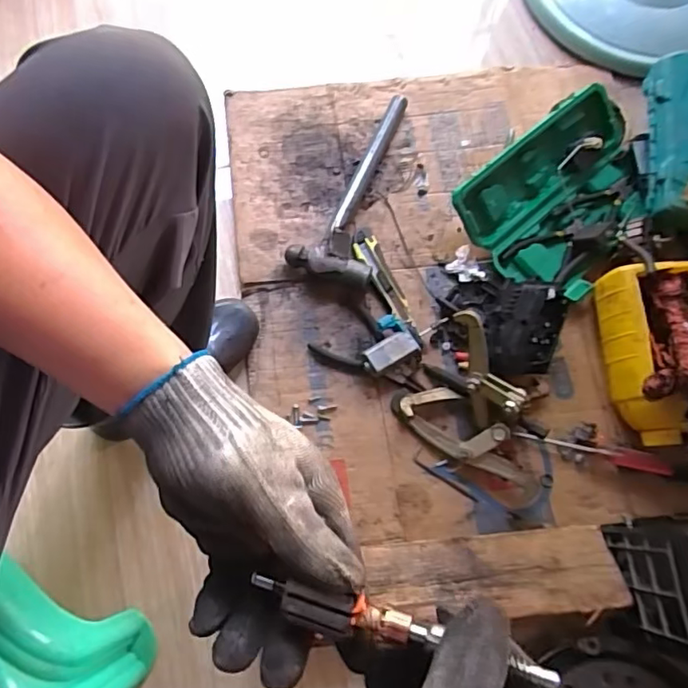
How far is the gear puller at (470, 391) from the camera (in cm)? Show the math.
Edges: (396, 394), (526, 489)
Physical span ≈ 19.4 cm
Span in pixels = √((526 − 396)² + (489 − 394)²) = 161 px
Focal length ≈ 560 px
Depth = focal length × physical span ÷ span in pixels = 560 × 19.4 ÷ 161 = 67.5 cm
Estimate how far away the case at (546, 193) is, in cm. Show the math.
Edges: (474, 245), (624, 119)
Physical span ≈ 27.6 cm
Span in pixels = √((624 − 474)² + (245 − 119)²) = 196 px
Depth = focal length × physical span ÷ span in pixels = 560 × 27.6 ÷ 196 = 78.9 cm
